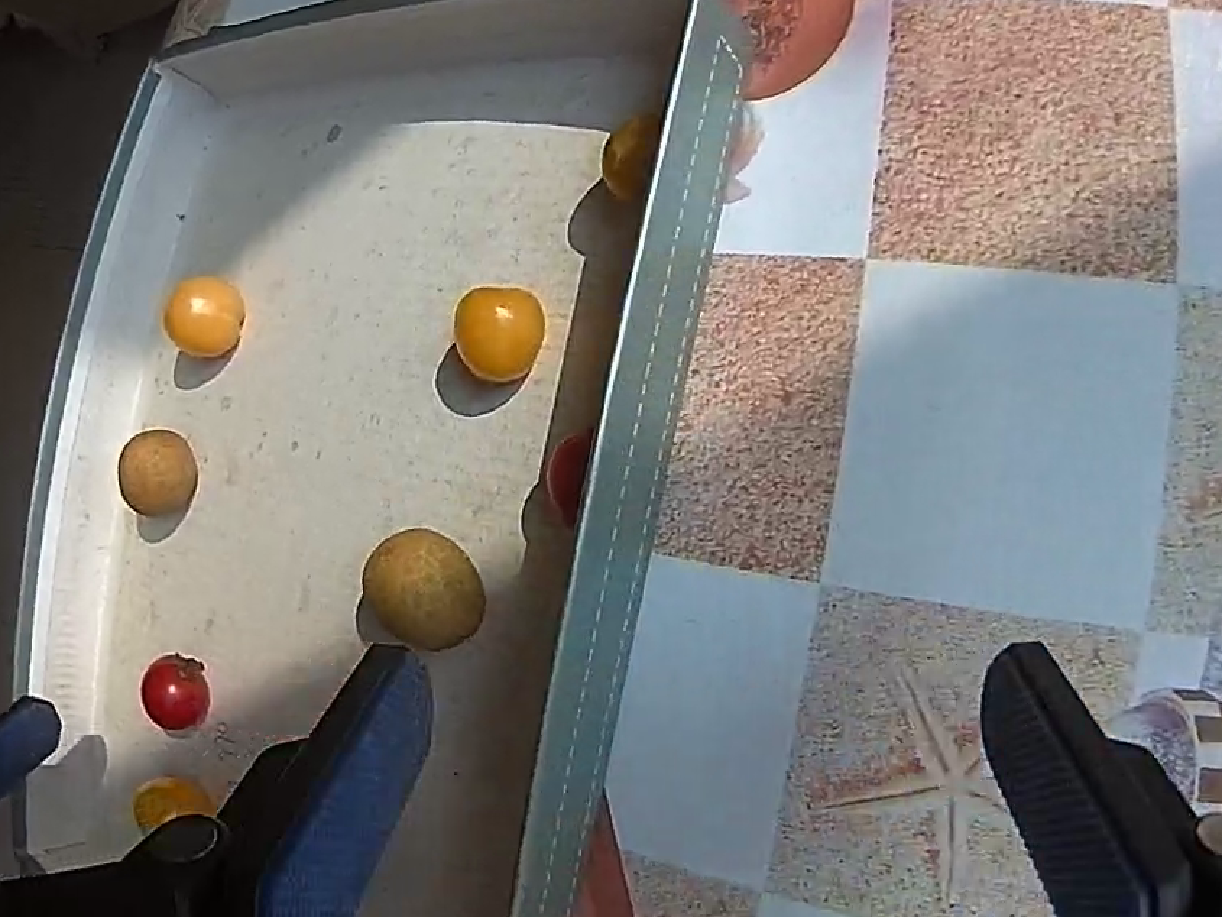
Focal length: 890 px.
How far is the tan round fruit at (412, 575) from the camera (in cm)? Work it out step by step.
Physical size: about 2.7 cm
Edges: (383, 542), (466, 637)
Apparent size = sqrt((466 - 383)^2 + (637 - 542)^2) = 126 px
Depth = focal length * physical size / apparent size = 890 * 2.7 / 126 = 19.1 cm
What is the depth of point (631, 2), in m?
0.184
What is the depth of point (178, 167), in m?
0.263
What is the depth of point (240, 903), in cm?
6.5
